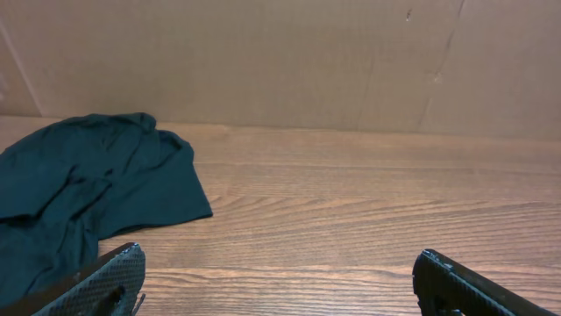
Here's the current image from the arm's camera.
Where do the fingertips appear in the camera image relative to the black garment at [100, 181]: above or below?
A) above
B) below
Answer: B
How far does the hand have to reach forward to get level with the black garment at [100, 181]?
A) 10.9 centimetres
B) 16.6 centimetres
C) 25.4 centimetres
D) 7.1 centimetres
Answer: C
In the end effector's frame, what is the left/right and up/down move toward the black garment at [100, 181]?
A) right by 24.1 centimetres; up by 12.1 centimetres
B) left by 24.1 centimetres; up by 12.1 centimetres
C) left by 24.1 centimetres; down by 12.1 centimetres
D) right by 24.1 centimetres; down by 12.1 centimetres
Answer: C
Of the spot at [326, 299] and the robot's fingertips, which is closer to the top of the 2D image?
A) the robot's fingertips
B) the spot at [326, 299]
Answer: A
